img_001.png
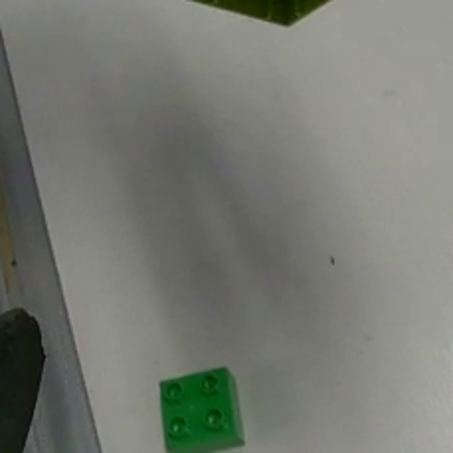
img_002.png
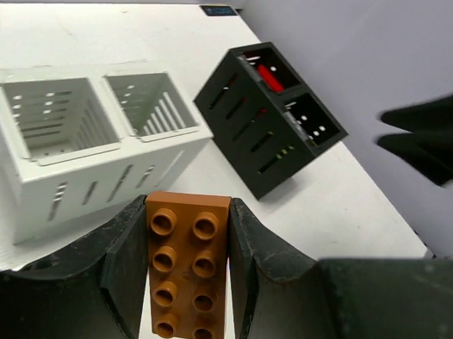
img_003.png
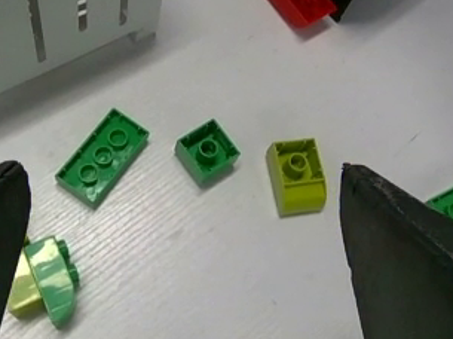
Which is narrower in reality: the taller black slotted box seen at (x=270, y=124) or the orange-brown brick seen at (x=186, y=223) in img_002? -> The orange-brown brick
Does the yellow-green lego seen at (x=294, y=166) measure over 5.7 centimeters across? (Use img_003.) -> Nope
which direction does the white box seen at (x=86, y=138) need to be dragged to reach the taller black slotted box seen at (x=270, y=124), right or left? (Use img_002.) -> Right
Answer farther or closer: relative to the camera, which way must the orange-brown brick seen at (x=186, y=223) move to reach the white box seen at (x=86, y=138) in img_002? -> Farther
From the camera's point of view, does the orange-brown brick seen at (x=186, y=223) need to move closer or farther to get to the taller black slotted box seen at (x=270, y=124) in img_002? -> Farther
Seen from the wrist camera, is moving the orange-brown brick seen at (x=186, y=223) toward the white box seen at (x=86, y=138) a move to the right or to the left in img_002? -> Left
